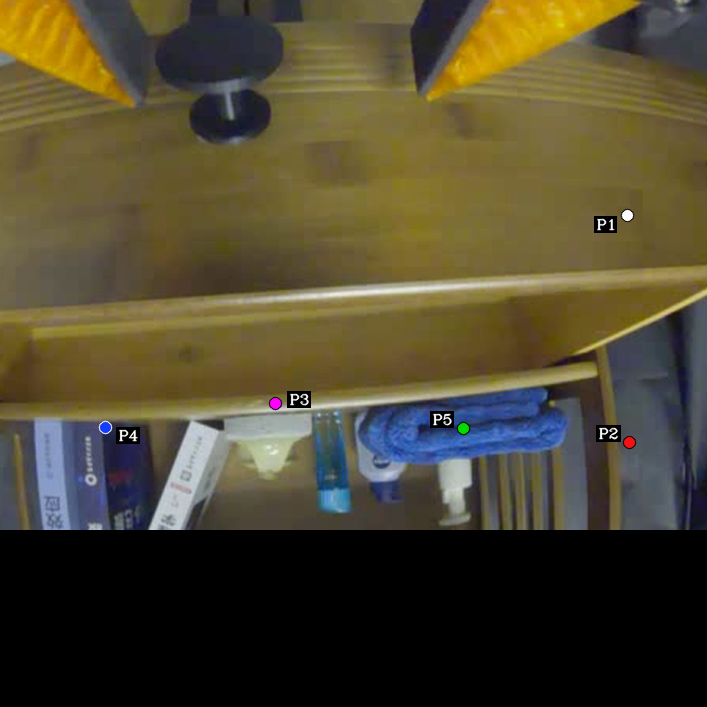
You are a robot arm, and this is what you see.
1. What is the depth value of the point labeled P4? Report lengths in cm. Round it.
About 48 centimetres
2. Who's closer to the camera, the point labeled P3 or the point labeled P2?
The point labeled P3
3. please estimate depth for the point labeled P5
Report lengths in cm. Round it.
About 40 centimetres
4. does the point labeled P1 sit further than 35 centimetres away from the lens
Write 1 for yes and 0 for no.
0
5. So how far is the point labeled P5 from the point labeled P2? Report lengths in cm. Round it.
About 49 centimetres
